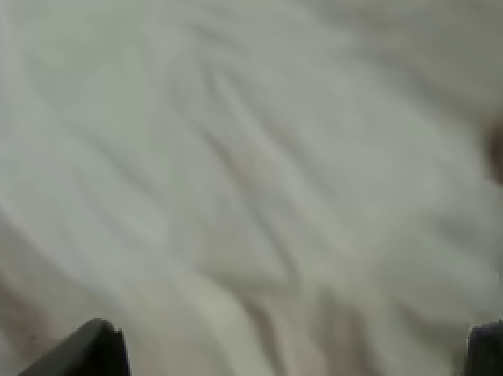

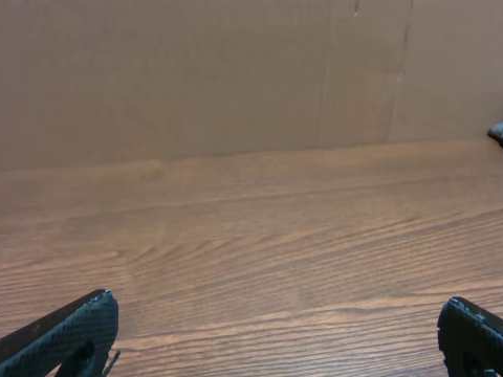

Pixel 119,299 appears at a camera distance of thirteen inches.
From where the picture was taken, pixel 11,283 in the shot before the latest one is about twelve inches away.
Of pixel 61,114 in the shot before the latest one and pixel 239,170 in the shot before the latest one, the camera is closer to pixel 239,170 in the shot before the latest one.
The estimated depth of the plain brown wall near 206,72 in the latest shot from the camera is twenty-two inches.
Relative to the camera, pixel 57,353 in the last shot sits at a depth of three inches.
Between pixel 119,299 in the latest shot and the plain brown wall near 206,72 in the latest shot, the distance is fourteen inches.
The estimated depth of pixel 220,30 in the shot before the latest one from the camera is nine inches.
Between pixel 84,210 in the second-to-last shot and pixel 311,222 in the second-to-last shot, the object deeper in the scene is pixel 84,210 in the second-to-last shot.
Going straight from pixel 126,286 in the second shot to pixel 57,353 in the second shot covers eleven inches.
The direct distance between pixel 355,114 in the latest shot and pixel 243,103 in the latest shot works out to eight inches.
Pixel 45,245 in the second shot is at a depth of sixteen inches.
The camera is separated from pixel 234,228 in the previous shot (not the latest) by nine inches.
